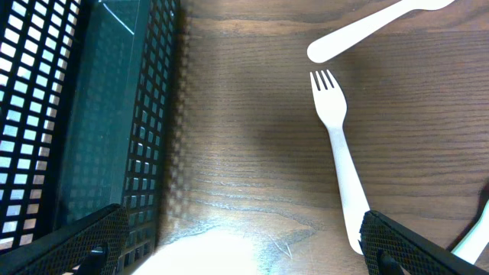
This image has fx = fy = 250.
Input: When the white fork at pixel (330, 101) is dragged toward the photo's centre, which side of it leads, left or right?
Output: left
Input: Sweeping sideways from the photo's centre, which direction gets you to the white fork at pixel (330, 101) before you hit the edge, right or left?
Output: right
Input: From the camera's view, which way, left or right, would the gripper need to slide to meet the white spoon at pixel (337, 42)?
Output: right
